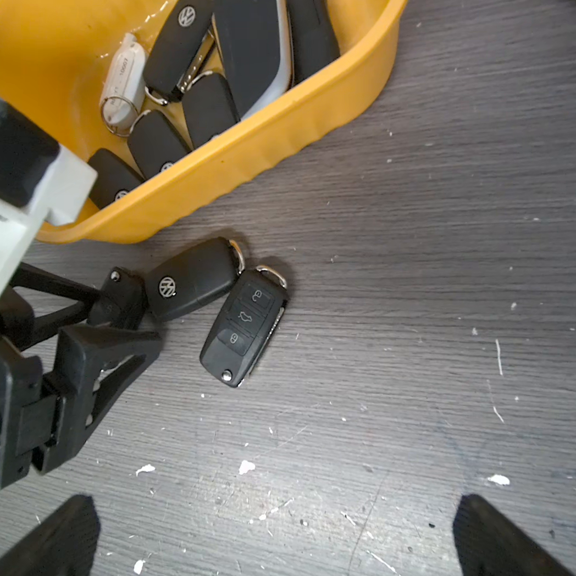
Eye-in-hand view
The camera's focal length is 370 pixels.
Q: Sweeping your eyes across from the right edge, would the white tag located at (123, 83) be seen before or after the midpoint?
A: After
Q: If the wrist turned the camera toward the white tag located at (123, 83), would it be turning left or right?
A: Left
